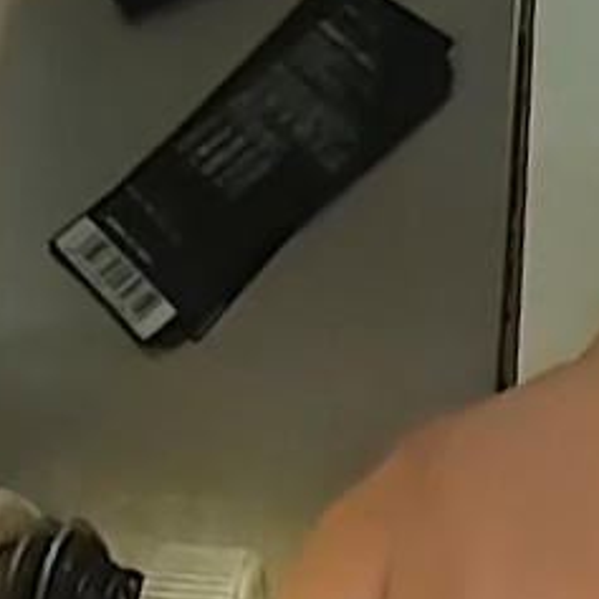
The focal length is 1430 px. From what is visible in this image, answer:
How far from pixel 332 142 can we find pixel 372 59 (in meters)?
0.022

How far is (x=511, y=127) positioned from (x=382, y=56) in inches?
1.33

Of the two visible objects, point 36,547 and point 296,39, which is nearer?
point 36,547

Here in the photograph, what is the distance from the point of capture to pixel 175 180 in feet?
1.064

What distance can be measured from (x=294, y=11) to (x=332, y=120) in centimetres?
3.3

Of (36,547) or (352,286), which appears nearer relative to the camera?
(36,547)

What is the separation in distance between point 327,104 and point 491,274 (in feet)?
0.178

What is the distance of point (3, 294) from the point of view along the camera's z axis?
0.319 meters

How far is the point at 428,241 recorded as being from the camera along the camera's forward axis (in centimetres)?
31.1

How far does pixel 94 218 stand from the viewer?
1.062 feet

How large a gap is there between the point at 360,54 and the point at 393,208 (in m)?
0.039

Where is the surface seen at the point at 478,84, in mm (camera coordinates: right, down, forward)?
(40, -48, 323)

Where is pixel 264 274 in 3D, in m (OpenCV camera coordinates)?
(-0.008, -0.005, 0.314)

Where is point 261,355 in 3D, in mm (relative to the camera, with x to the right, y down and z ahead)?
(-8, 12, 309)

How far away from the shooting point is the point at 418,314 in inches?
12.11

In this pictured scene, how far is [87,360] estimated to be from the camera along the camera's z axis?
1.027ft

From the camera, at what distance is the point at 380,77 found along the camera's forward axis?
0.323m

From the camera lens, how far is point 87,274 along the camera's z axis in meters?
0.319

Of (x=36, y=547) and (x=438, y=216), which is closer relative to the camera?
(x=36, y=547)

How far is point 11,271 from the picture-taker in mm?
322

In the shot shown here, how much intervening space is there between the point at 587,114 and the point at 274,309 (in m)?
0.083
